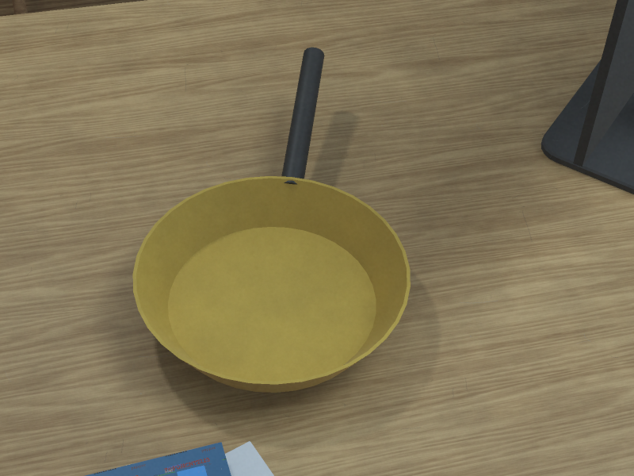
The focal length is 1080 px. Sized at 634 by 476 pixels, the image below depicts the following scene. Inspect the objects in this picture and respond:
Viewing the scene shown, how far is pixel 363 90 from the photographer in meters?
1.178

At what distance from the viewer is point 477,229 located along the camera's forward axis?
103.6 centimetres

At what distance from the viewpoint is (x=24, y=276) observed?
0.979 metres

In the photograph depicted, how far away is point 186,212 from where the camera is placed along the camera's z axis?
98.9cm

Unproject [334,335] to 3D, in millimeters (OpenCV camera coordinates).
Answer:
(16, 85, 936)

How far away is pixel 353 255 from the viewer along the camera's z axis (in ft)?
3.285

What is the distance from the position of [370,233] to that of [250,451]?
9.89 inches

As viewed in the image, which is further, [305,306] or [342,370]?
[305,306]

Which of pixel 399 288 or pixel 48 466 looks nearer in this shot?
pixel 48 466

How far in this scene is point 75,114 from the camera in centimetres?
113.7

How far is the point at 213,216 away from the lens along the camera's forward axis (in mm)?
1006

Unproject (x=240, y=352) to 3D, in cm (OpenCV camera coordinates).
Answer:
(-6.6, 9.8, 92.1)

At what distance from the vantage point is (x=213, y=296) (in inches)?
37.95

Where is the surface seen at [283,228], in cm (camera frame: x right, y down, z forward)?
(-3.2, -0.9, 102.4)

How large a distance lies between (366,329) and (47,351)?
0.906 ft

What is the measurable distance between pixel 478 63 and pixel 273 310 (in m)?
0.431

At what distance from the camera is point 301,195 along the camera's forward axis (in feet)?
3.329

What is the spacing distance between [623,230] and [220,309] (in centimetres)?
39.8

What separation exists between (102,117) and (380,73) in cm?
30.9

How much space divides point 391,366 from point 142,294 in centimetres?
22.2
